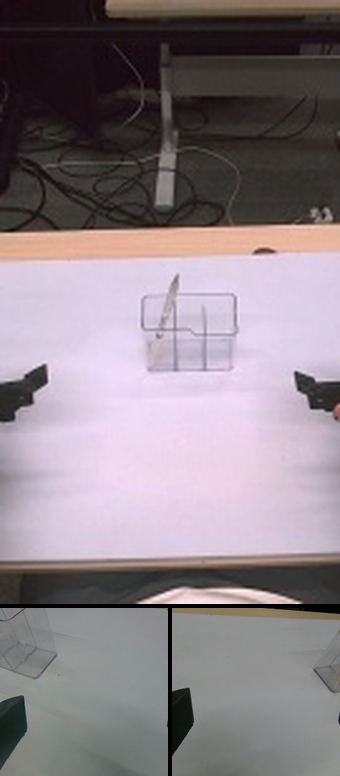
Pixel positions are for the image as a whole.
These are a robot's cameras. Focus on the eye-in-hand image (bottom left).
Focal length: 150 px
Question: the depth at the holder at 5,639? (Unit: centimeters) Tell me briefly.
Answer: The camera is separated from the holder at 5,639 by 16.4 cm.

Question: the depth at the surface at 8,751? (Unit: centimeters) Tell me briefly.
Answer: The camera is separated from the surface at 8,751 by 7.3 cm.

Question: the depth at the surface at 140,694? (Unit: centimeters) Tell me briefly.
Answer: The camera is separated from the surface at 140,694 by 18.3 cm.

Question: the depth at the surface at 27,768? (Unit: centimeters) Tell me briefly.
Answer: The camera is separated from the surface at 27,768 by 14.5 cm.

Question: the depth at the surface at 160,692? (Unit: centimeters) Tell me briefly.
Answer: The camera is separated from the surface at 160,692 by 18.3 cm.

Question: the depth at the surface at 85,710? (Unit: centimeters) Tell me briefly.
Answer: The camera is separated from the surface at 85,710 by 17.7 cm.

